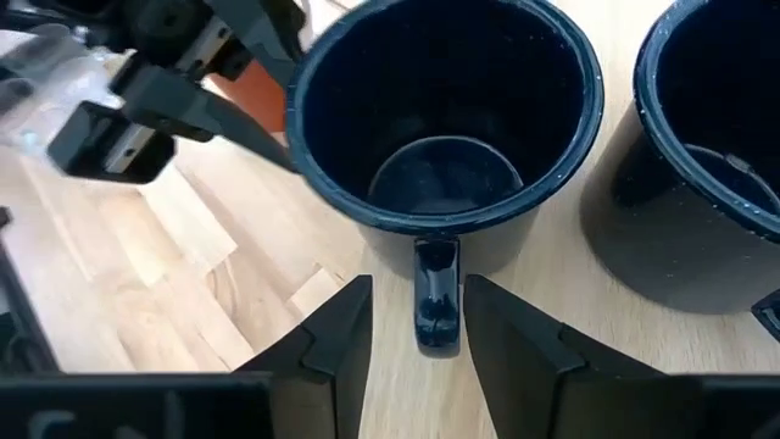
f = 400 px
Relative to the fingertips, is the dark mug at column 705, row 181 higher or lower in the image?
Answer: higher
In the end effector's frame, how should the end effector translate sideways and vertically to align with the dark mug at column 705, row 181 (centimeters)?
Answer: 7.5 cm right, 2.9 cm up
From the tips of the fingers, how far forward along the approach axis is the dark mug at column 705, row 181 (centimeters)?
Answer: approximately 0.7 cm
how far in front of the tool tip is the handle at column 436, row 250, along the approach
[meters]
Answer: approximately 0.007 m
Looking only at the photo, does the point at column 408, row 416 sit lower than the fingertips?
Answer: yes
